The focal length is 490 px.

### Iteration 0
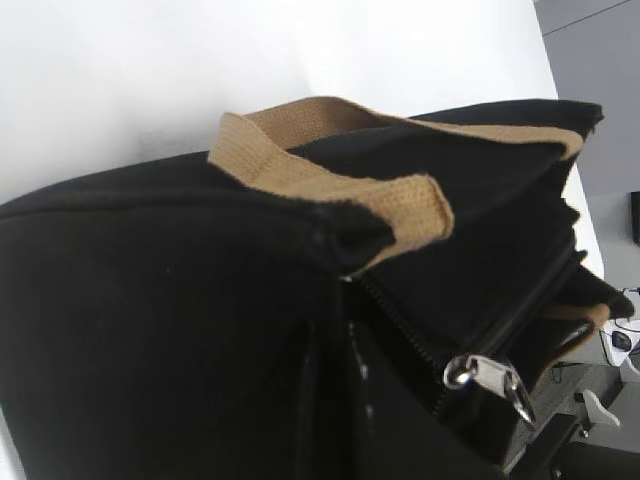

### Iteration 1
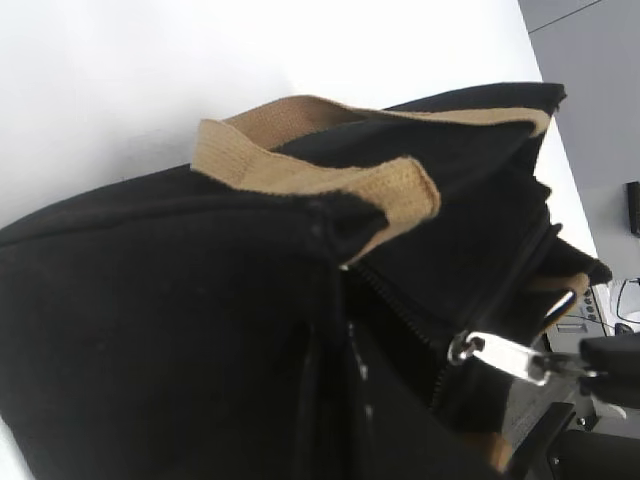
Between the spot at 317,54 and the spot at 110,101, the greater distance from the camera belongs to the spot at 317,54.
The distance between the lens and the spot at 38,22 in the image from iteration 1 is 29.1 cm.
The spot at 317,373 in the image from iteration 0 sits 9.1 cm from the camera.
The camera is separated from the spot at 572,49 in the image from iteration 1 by 113.7 cm.
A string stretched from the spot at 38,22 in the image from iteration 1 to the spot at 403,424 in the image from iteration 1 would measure 31.9 cm.
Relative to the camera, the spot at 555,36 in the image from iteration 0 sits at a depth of 114.0 cm.
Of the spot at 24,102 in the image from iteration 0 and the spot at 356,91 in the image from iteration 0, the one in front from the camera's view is the spot at 24,102 in the image from iteration 0.
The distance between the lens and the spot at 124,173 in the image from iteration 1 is 30.6 cm.
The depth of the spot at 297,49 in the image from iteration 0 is 38.8 cm.
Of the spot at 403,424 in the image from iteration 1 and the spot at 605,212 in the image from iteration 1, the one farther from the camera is the spot at 605,212 in the image from iteration 1.
